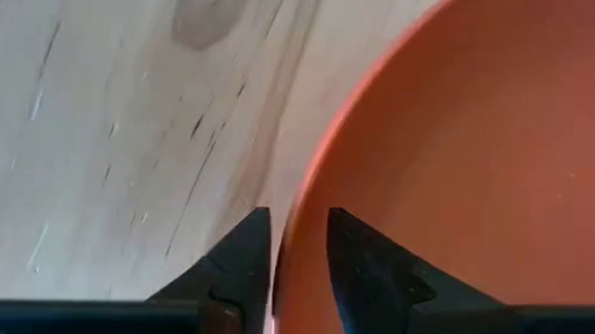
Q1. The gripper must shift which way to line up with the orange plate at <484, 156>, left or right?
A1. right

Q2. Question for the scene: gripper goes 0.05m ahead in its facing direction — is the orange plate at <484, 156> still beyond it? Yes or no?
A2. No

